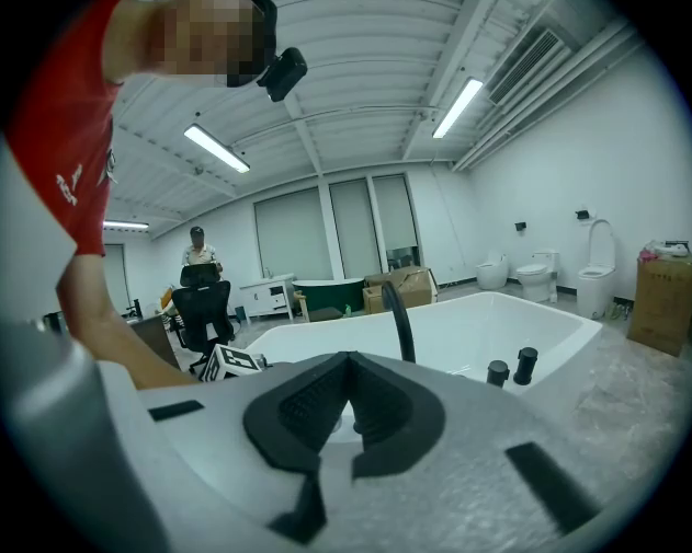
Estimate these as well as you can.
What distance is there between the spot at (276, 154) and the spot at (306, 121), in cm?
90.3 centimetres

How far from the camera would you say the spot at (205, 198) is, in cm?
298.7 centimetres

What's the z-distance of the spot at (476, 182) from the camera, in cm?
271.7 centimetres

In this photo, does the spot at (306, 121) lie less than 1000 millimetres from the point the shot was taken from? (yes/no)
No

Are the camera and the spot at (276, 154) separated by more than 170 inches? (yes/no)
No

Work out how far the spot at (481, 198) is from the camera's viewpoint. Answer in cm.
271.8 centimetres

